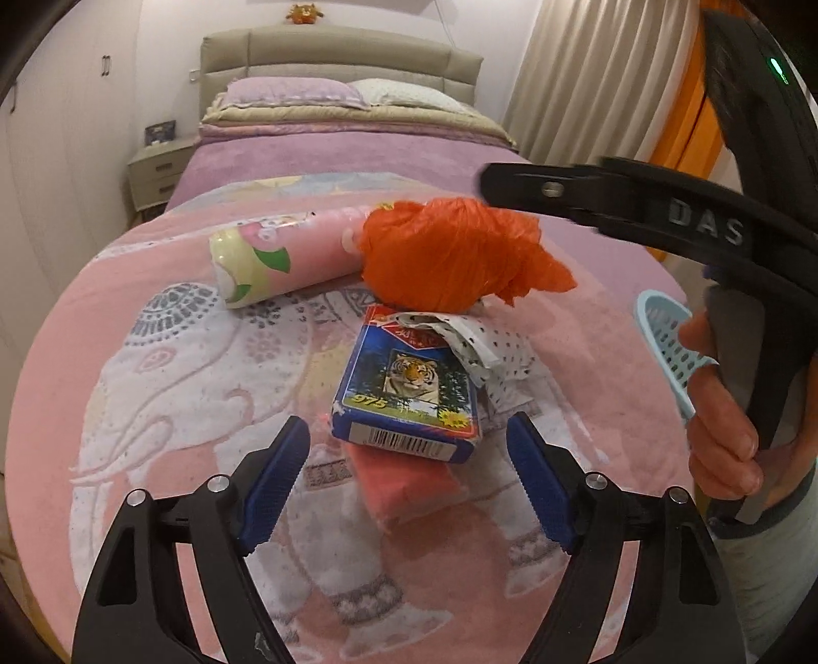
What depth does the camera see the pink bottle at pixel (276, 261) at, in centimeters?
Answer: The pink bottle at pixel (276, 261) sits about 16.2 cm away.
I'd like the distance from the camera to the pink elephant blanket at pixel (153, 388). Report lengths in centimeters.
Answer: The depth is 13.5 cm.
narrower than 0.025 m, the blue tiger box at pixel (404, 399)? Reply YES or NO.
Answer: NO
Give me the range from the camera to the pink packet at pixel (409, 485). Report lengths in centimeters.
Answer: I'd estimate 12.0 cm.
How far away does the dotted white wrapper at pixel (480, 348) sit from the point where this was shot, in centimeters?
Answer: Around 14.2 cm.
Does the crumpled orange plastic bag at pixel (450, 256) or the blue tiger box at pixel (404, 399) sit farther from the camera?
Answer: The farther one is the crumpled orange plastic bag.
